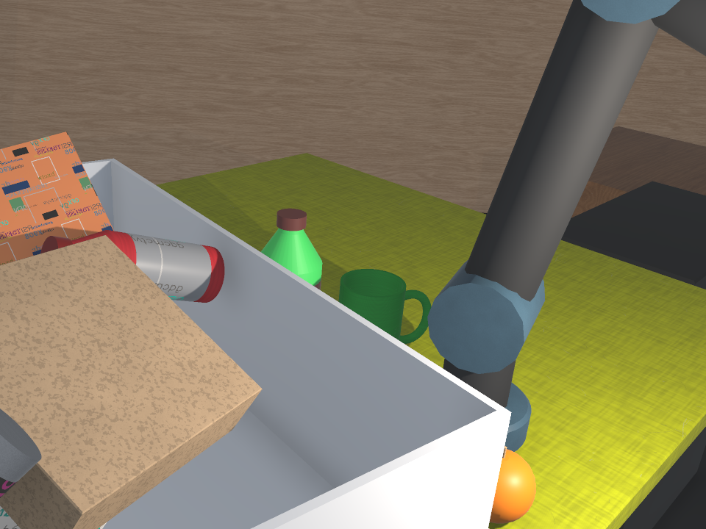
[request] Judging from the image, how far is point (143, 331) from point (26, 6)? Report lengths in inches. A rough figure will do. Just the number.
[reply] 120
[request] Tell me the distance from the camera to point (373, 474). Report lengths in inches. A rough figure will do. Just the number.
[reply] 16
[request] the depth at point (143, 331)? Report lengths in inches. A rough figure will do. Just the number.
[reply] 20
[request] Straight-line distance, point (373, 474) to point (319, 491)? Report lengths in inches. A rough figure will do. Just the number.
[reply] 10
[request] Point (279, 475) is how far from the camera? Report lengths in inches. A rough figure will do. Just the number.
[reply] 26
[request] Say how far point (407, 285) is from point (279, 475). Report lengths in inches. A rough figure will do. Just the number.
[reply] 17
[request] I need to know which of point (319, 491) and point (407, 285) is farther from the camera.
[reply] point (407, 285)
